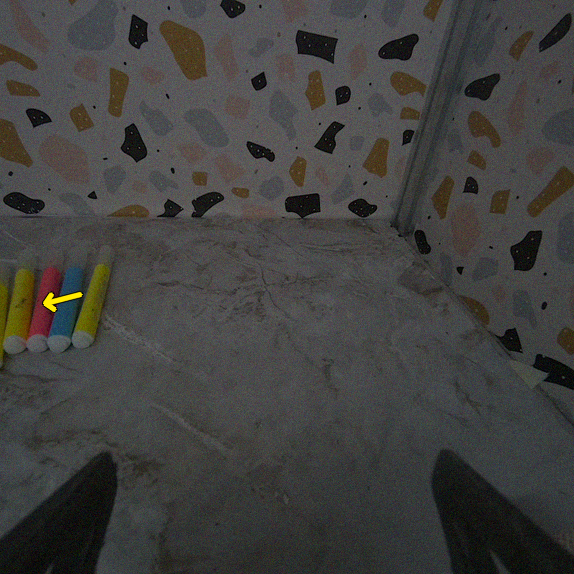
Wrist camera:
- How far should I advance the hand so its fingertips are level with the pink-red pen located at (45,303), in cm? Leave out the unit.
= 18.0
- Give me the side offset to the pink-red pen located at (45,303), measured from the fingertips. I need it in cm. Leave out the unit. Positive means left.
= 19.4
